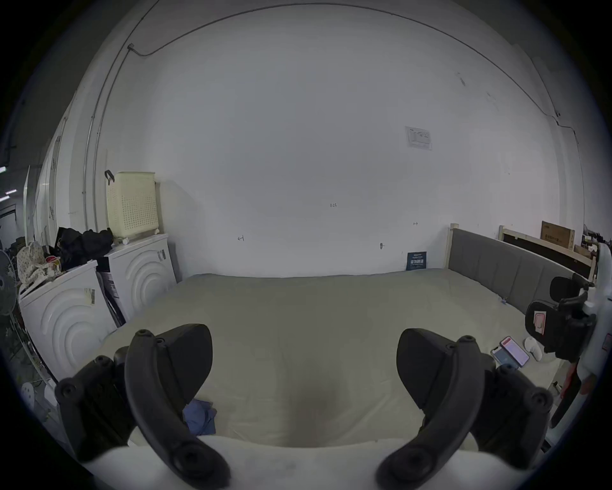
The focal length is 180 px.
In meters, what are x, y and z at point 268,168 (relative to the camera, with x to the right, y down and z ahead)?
(-0.244, -0.497, 1.086)

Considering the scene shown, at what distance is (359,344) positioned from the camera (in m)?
0.556

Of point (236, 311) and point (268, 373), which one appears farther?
point (236, 311)

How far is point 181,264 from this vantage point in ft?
4.168

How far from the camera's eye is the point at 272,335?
0.625 meters

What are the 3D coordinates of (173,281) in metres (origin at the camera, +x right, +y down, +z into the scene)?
(-1.023, 0.278, 1.136)

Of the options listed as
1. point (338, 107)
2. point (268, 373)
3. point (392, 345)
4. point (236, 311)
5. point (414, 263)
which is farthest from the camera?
point (414, 263)

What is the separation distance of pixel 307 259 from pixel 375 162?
0.803 metres

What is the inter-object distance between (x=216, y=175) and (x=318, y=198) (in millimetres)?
724

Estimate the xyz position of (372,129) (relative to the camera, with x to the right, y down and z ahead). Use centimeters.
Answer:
(44.6, -78.4, 99.9)

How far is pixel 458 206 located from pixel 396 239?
66.0 centimetres

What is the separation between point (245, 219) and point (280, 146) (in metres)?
0.532

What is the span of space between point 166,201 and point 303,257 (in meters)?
1.200

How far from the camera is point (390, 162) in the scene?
1.053 meters

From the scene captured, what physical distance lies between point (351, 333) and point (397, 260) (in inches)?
31.68

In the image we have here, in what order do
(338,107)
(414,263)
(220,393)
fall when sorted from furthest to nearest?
(414,263) → (338,107) → (220,393)

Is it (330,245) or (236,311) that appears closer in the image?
(236,311)

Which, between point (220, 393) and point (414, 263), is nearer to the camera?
point (220, 393)

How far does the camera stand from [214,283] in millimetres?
1083

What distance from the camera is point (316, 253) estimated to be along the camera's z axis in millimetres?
1208

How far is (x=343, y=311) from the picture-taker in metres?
0.767

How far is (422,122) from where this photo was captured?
3.137 feet

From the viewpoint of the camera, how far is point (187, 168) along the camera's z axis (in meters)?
1.086
